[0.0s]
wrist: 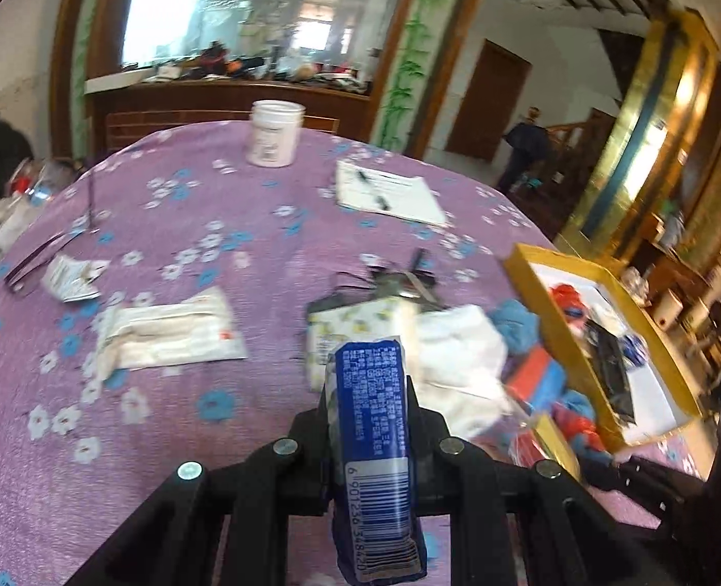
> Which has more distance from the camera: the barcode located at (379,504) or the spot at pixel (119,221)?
the spot at pixel (119,221)
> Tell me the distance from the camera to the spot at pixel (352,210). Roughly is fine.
436 mm
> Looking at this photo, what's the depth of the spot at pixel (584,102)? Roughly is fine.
3578 mm
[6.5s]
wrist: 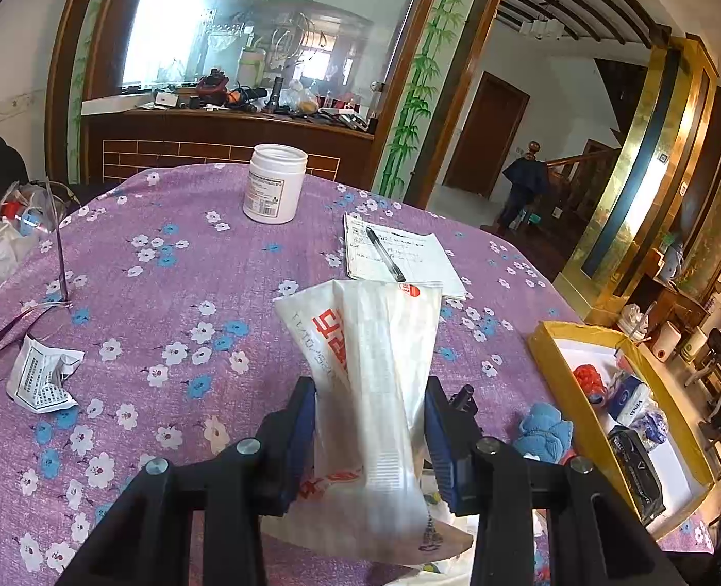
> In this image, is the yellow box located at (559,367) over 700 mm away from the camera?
no
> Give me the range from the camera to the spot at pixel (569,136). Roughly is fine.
4118 mm
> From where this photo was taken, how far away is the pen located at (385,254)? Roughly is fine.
460 mm
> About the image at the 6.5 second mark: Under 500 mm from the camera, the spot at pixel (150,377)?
yes
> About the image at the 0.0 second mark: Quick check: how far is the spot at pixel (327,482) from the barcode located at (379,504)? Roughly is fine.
14 mm
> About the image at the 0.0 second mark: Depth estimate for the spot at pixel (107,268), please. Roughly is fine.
239 mm
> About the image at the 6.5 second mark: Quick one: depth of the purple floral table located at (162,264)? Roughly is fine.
315 mm
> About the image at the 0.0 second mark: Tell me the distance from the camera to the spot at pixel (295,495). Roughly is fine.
64 mm
